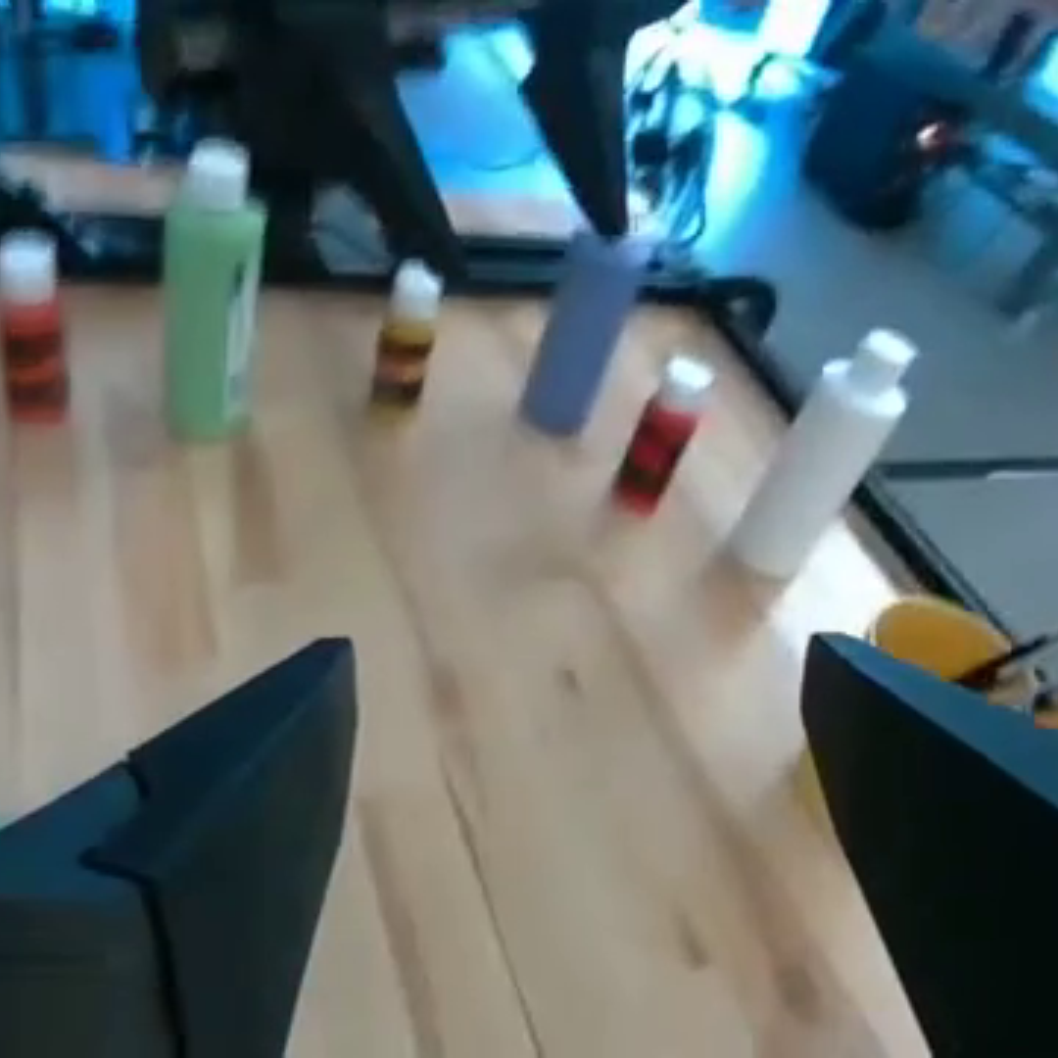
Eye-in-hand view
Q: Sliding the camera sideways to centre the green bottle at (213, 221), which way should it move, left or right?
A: left
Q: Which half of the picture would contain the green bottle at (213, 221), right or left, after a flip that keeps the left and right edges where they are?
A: left
